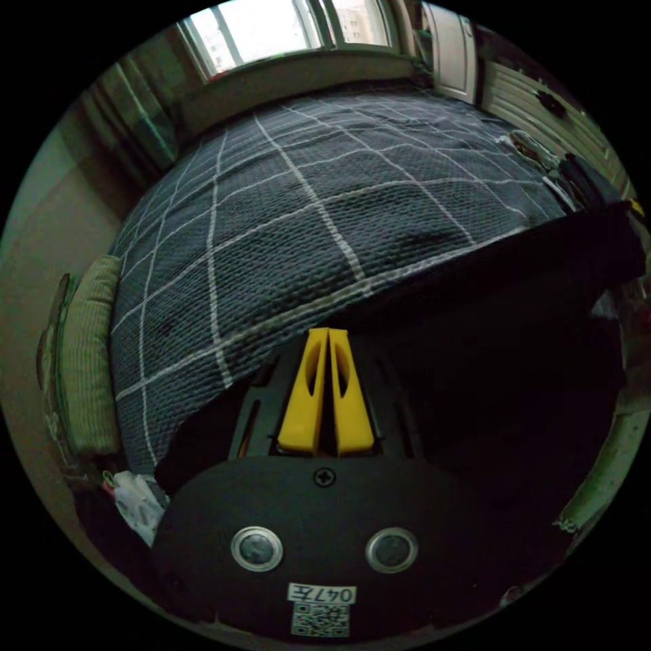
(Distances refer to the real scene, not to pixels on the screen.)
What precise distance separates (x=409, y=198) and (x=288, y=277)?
24.8 centimetres

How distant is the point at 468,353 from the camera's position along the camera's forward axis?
163 millimetres

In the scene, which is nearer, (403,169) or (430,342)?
(430,342)

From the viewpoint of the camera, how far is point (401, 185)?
27.2cm

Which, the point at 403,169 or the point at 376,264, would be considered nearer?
the point at 376,264

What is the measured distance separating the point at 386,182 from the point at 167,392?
509mm

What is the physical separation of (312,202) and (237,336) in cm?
24.2

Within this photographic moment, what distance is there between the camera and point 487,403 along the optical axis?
142 millimetres

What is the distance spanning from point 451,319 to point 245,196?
0.431 metres

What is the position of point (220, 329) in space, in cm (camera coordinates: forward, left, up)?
(23.0, 14.2, 0.2)

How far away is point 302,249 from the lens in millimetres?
242

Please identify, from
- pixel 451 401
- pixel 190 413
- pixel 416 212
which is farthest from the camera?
pixel 416 212

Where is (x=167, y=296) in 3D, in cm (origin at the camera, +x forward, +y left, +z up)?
(27.7, 29.6, 6.4)

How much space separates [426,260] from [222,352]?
0.289 meters

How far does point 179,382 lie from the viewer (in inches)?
8.73

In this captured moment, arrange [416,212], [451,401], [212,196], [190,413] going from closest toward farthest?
[451,401] → [190,413] → [416,212] → [212,196]

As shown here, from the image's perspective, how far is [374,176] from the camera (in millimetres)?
285

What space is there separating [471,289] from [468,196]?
0.250m

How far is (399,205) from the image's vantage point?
256mm

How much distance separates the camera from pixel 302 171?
318 millimetres

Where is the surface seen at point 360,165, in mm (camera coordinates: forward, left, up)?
(303, -69, 343)

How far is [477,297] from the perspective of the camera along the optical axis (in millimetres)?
184

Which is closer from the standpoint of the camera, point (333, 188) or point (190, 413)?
point (190, 413)
